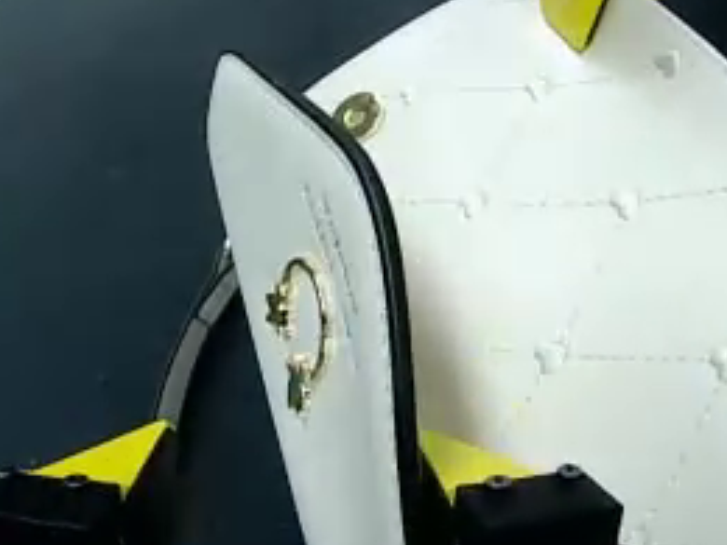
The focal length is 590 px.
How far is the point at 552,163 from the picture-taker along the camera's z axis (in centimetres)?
14.7

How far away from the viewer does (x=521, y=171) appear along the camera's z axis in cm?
15.2

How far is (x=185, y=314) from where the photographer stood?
234mm

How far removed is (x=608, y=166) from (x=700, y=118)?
0.03 m

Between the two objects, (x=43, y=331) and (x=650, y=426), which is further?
(x=43, y=331)

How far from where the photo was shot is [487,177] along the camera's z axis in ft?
0.51

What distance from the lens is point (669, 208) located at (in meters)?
0.12

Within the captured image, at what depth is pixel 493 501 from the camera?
8.3cm

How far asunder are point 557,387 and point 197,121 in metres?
0.22

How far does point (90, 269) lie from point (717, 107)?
27.1 centimetres

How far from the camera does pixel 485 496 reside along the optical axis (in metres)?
0.09

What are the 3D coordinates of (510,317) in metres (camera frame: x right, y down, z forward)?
(0.036, 0.011, 0.141)

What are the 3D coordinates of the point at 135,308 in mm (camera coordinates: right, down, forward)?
(-100, 17, 248)

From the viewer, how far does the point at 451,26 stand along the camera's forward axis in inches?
7.18

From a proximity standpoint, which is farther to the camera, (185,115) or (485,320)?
(185,115)

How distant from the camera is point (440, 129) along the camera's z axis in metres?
0.17

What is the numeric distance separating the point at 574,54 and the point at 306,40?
0.499 feet

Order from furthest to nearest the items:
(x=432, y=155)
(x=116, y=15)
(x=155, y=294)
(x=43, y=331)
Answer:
(x=116, y=15) → (x=43, y=331) → (x=155, y=294) → (x=432, y=155)

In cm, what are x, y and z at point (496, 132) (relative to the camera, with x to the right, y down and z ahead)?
(3.8, -3.8, 16.0)

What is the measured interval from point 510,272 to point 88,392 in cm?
19.4

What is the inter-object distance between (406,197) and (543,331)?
58mm

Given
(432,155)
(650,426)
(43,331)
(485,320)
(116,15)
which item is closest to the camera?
(650,426)

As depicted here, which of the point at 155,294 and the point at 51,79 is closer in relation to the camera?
the point at 155,294
